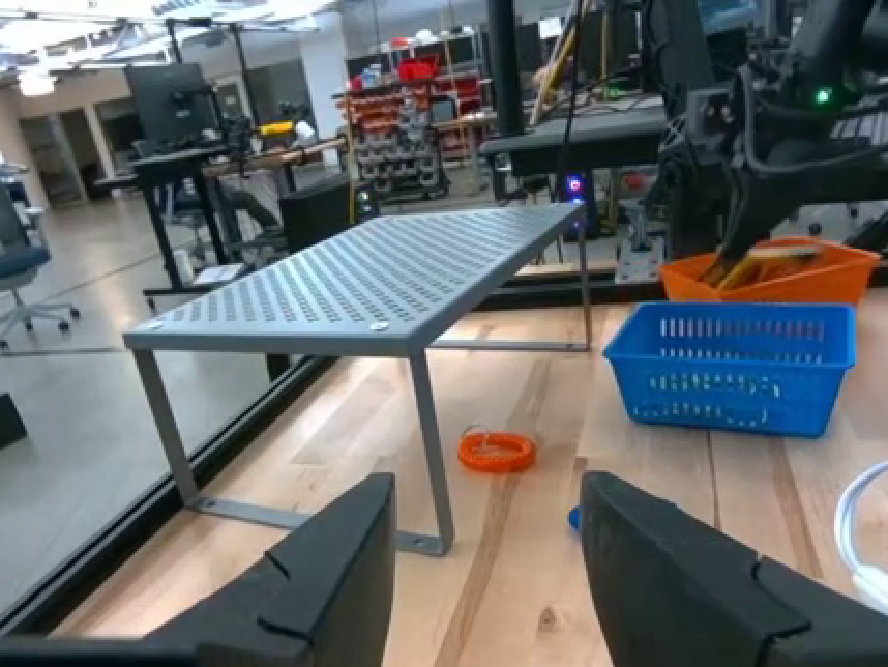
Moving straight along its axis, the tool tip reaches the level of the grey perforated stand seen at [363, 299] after 12.0 inches.
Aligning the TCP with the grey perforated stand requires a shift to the left.
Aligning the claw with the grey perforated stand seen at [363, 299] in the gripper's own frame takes 2.1 inches left and 1.5 inches down.
